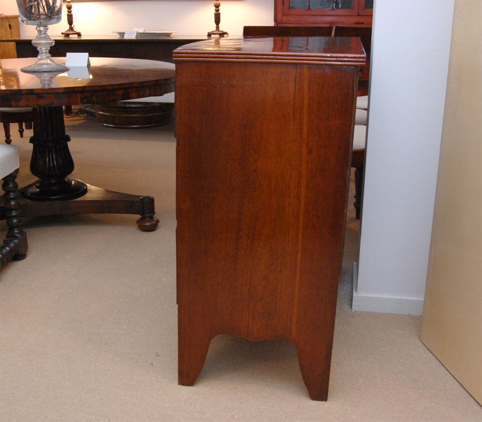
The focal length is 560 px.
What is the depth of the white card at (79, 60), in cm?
293.0
